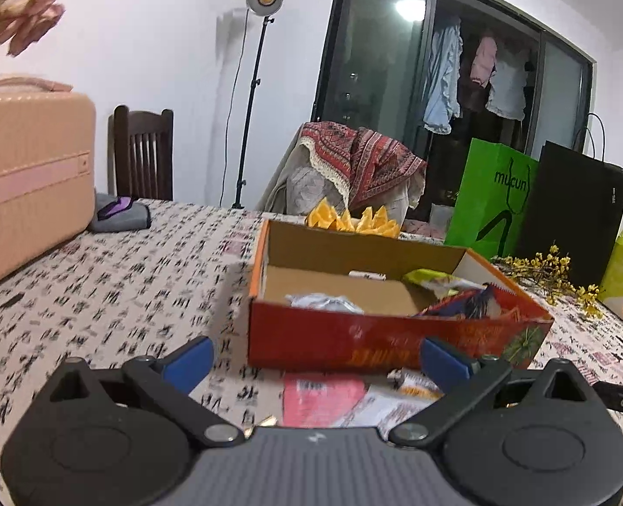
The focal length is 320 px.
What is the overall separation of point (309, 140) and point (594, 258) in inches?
41.77

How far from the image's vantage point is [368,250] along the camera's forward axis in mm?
482

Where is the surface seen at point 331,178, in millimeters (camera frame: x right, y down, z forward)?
(75, -280, 1192)

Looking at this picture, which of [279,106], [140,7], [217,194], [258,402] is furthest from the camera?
[217,194]

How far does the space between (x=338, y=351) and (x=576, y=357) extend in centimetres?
38.2

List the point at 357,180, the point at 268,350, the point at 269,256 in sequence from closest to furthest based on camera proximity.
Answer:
the point at 268,350 < the point at 269,256 < the point at 357,180

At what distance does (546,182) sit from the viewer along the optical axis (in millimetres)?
612

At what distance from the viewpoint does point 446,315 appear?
31.9cm

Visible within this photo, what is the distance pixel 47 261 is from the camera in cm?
35.8

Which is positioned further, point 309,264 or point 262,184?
point 262,184

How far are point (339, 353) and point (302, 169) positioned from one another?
3.447 feet

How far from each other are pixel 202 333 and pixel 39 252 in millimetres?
299

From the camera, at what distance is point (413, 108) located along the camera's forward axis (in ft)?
6.435

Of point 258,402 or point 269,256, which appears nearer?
point 258,402

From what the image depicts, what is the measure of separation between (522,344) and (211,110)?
1855 millimetres

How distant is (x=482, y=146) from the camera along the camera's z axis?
623mm

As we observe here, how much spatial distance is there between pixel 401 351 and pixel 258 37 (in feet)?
6.036

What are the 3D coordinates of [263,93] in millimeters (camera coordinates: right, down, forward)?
(-275, -901, 1673)

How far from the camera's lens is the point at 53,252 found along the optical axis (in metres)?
0.383

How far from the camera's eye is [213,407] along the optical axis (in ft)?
0.728

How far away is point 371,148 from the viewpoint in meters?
1.187

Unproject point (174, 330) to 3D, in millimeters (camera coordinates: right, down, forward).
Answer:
(-138, 78, 299)

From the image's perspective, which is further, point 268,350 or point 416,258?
point 416,258
